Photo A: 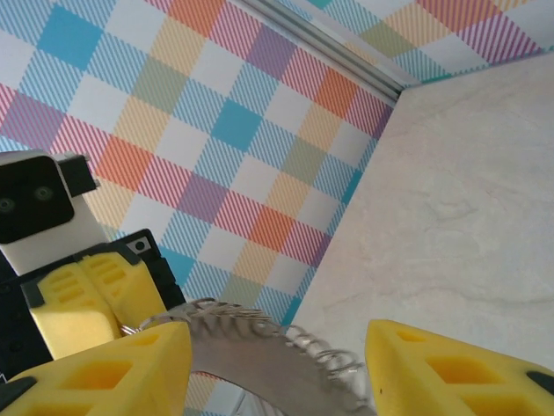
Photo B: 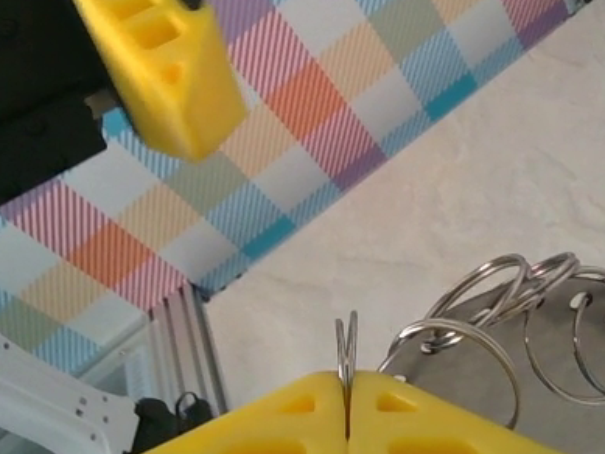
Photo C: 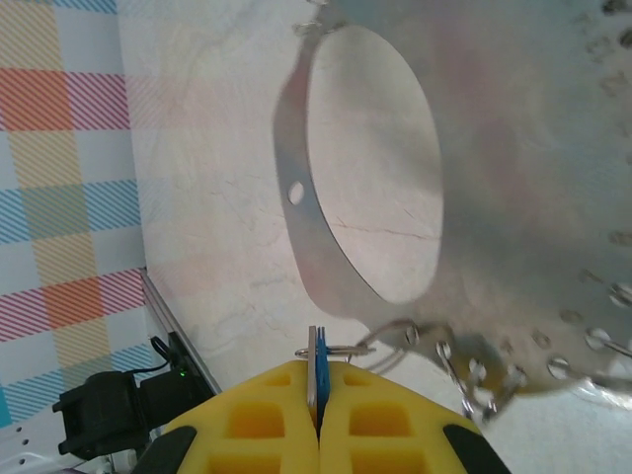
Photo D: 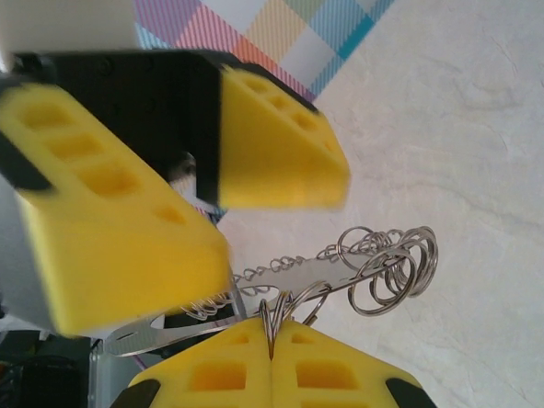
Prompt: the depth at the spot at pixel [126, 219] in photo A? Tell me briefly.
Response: 712 mm, roughly.

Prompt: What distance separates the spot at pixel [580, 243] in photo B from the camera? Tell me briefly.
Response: 603 mm or so.

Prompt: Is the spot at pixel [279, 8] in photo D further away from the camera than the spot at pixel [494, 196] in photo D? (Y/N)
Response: Y

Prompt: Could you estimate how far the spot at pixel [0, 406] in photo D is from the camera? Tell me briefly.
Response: 2327 mm from the camera.

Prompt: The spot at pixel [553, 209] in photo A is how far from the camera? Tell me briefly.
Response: 387 mm or so.

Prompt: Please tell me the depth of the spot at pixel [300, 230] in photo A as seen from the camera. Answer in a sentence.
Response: The spot at pixel [300, 230] in photo A sits about 831 mm away.

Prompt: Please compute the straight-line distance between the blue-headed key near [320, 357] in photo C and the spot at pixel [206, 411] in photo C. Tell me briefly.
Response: approx 26 mm

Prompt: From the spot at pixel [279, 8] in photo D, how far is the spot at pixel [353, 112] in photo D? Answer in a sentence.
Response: I'd say 229 mm.

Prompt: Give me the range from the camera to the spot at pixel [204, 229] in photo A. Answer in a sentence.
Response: It's about 761 mm away.

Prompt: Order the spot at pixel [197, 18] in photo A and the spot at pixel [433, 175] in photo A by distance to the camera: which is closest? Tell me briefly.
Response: Should be the spot at pixel [433, 175] in photo A.

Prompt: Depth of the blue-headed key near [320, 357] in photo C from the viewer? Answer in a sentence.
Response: I'd estimate 83 mm.

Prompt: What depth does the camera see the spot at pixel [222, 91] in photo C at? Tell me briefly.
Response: About 299 mm.

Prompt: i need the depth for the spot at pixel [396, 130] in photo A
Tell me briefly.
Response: Estimated at 735 mm.

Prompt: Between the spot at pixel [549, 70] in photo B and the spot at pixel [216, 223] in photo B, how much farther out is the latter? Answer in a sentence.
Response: That's about 127 mm.

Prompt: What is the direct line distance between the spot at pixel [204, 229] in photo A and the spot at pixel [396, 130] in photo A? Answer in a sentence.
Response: My estimate is 464 mm.

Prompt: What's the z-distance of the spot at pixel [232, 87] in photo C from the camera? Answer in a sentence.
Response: It's roughly 283 mm from the lens.

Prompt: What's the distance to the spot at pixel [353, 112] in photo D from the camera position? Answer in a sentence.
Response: Its depth is about 591 mm.

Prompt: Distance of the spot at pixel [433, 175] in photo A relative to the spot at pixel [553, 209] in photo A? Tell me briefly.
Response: Around 204 mm.

